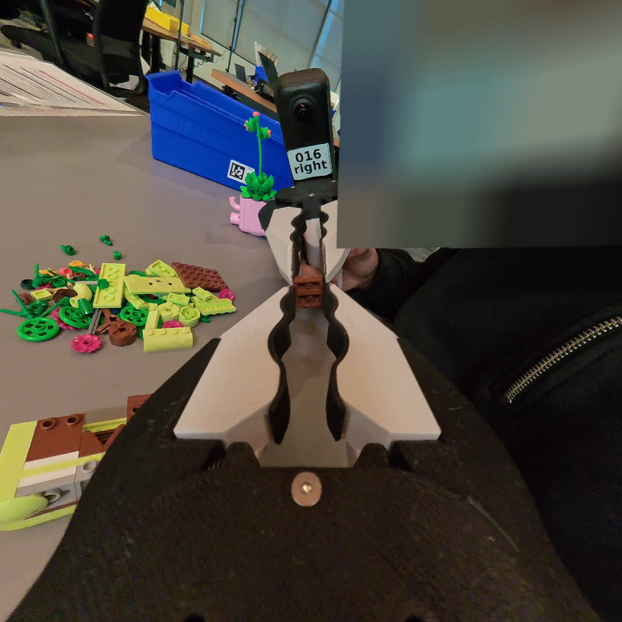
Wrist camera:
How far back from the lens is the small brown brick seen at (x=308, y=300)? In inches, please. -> I'd estimate 5.8 in.
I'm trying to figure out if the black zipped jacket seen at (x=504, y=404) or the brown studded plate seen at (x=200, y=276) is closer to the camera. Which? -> The nearer one is the black zipped jacket.
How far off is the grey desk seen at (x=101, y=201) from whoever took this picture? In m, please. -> The camera is 0.287 m from the grey desk seen at (x=101, y=201).
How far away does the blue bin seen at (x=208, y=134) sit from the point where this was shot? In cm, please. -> The blue bin seen at (x=208, y=134) sits about 40.0 cm away.
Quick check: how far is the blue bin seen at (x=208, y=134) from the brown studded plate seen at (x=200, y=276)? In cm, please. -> Close to 28.7 cm.
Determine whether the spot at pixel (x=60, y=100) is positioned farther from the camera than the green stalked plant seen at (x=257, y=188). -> yes
